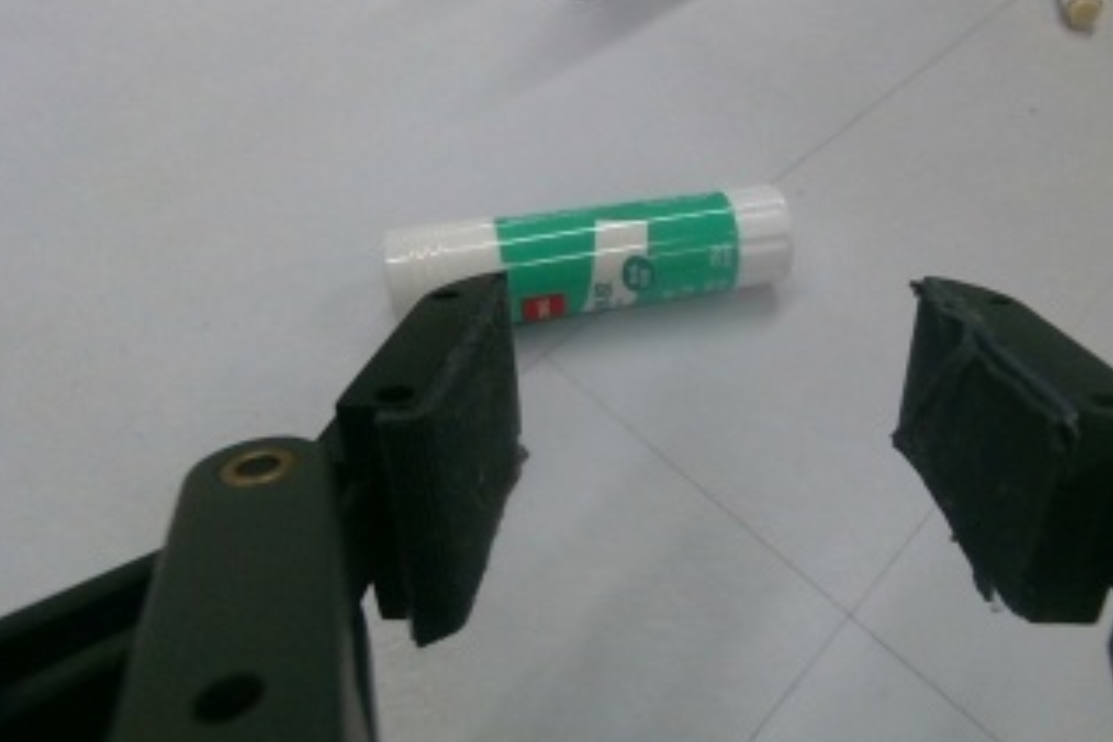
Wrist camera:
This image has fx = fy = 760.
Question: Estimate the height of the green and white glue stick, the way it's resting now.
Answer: approx. 2.4 centimeters

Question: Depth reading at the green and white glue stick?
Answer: approx. 17.5 centimeters

